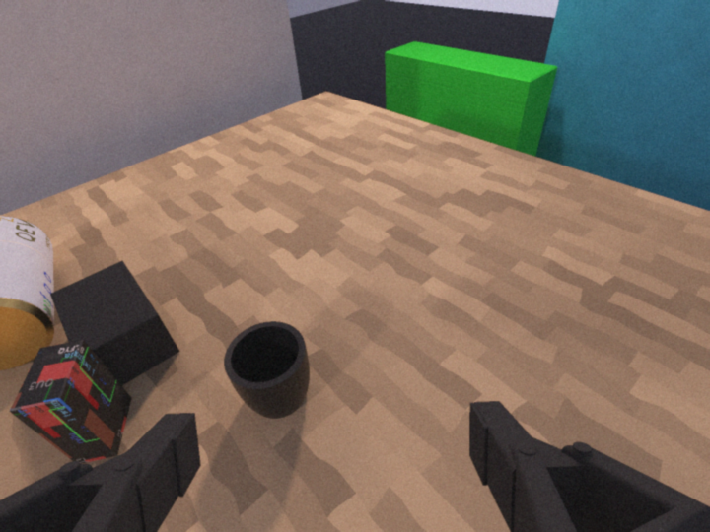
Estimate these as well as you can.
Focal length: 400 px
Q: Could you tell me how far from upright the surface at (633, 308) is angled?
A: 90 degrees
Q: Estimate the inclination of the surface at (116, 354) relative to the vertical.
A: 0 degrees
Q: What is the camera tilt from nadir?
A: 48 degrees
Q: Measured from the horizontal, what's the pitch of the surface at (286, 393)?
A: 88 degrees
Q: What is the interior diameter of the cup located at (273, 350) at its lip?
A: 4 cm
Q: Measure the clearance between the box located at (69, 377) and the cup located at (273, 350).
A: 7 cm
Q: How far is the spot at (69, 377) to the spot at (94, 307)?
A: 8 cm
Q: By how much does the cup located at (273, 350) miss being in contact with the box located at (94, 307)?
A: 6 cm
